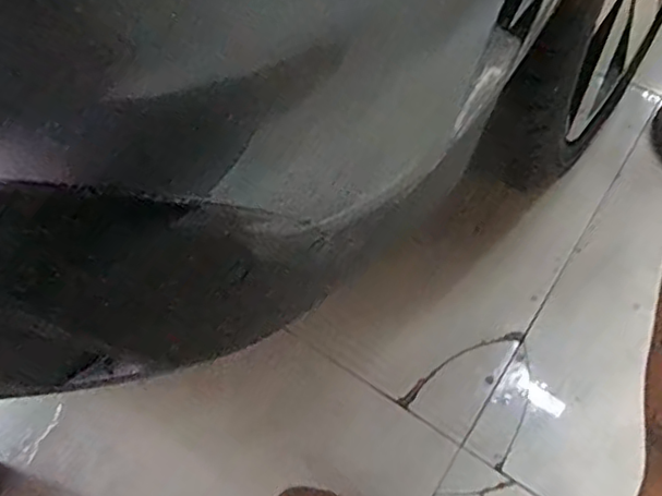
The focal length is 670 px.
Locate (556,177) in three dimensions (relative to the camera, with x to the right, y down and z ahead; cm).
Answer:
(31.1, -9.8, 89.0)

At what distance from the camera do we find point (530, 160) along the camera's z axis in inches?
34.46

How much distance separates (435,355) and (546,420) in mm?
158

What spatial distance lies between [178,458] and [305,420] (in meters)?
0.168

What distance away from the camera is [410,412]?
862 mm

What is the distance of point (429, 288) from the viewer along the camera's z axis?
904mm

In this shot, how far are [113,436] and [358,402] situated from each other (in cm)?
31.8

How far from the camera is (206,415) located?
89.3 cm

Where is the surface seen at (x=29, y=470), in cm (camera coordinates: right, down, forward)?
(-38.0, 28.0, 90.0)

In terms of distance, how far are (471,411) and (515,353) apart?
0.093 m

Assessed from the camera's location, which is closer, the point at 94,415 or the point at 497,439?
the point at 497,439

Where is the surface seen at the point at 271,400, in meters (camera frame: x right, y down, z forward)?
(-0.075, 0.194, 0.883)

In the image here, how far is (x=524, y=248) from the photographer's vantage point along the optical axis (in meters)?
0.907

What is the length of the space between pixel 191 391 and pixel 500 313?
0.421 meters

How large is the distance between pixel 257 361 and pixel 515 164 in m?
0.432

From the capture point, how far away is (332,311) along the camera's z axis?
0.896 m

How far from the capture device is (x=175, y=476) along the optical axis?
87.9cm

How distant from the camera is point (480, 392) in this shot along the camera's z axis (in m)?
0.853

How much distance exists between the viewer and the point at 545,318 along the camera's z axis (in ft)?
2.854
